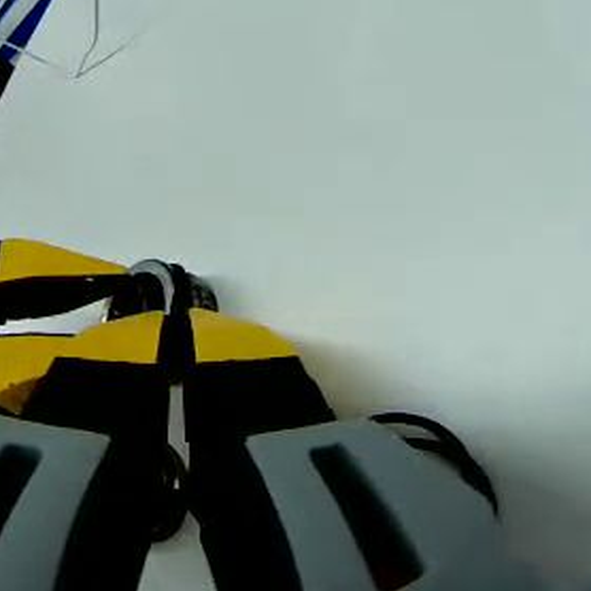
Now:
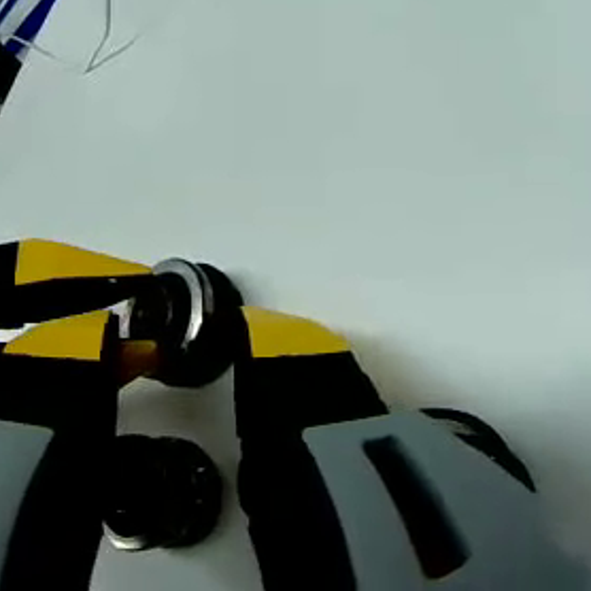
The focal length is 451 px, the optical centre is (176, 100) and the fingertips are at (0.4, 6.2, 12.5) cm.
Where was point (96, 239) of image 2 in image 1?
[77, 239]
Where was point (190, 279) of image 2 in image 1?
[164, 279]
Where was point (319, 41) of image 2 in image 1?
[296, 47]
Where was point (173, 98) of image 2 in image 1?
[155, 104]
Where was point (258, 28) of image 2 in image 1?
[238, 35]
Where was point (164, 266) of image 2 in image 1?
[140, 267]
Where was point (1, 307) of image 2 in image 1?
out of view
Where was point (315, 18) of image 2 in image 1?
[294, 24]
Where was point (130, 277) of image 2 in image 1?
[107, 276]
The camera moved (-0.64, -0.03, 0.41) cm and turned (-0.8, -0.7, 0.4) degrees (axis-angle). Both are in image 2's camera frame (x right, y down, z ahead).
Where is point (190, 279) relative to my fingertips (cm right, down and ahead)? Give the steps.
Match in image 1: (164, 279)
Lens distortion: too large to triangulate
Estimated depth ≈ 13.2 cm
Right of the camera ≈ 0.4 cm
Down from the camera ≈ 5.5 cm
Offset = (right, down, depth) − fingertips = (0.4, 5.5, 13.2) − (0.4, 6.2, 12.5) = (0.0, -0.7, 0.7) cm
Between the fingers? maybe
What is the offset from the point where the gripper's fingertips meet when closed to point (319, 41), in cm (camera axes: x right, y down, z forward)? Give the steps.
Match in image 1: (296, 47)
Lens distortion: too large to triangulate
Estimated depth ≈ 17.2 cm
Right of the camera ≈ 5.7 cm
Down from the camera ≈ -2.4 cm
Offset = (right, down, depth) − fingertips = (5.7, -2.4, 17.2) − (0.4, 6.2, 12.5) = (5.3, -8.6, 4.7) cm
Between the fingers? no
